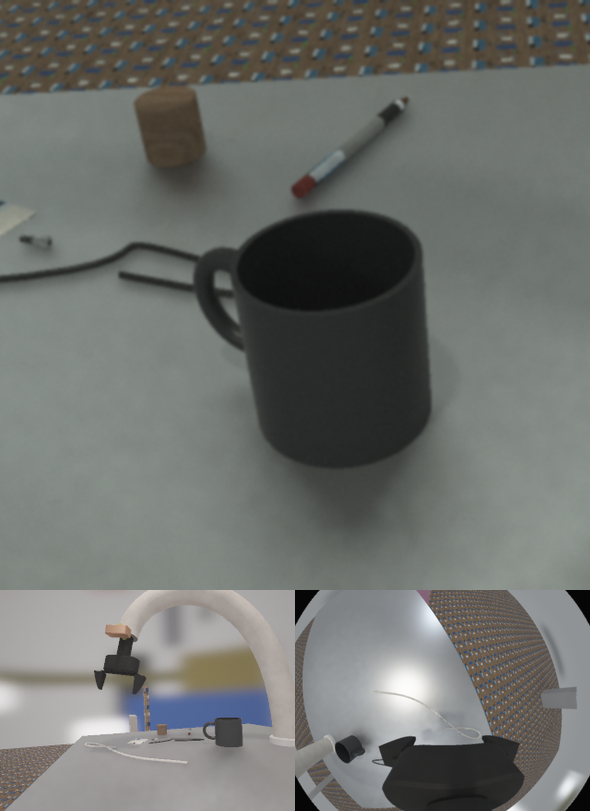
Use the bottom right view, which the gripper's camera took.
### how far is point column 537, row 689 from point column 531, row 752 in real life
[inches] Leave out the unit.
58.2

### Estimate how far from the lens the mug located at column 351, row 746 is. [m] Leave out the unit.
0.211

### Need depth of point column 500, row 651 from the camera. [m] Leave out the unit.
1.360

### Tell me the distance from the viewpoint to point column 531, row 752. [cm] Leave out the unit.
154.3

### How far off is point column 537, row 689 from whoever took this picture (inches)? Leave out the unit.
61.3

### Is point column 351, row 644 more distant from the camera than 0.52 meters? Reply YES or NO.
NO.

